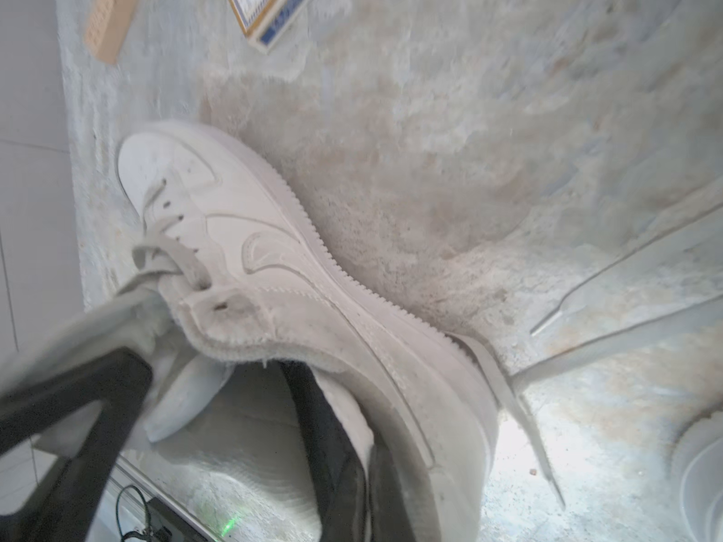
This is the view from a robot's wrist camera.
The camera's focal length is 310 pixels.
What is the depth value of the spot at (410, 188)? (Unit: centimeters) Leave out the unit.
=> 18
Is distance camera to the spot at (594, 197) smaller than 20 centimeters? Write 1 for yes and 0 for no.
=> 1
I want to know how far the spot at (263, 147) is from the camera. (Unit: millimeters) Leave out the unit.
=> 231
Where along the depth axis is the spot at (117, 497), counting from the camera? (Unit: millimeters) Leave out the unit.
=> 410
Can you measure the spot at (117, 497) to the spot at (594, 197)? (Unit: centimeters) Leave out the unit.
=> 61
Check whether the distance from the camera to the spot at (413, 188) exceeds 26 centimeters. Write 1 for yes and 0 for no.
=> 0
